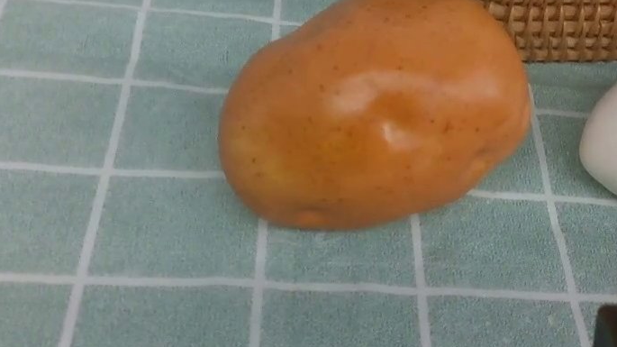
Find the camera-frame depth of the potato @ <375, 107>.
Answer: approximately 21.5 centimeters
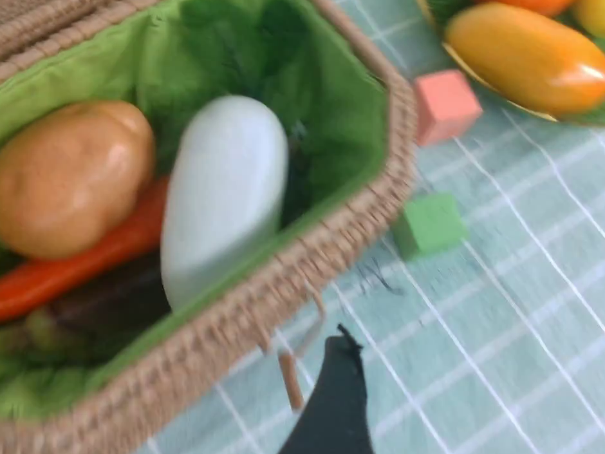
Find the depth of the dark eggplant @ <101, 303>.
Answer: approximately 30.2 centimeters
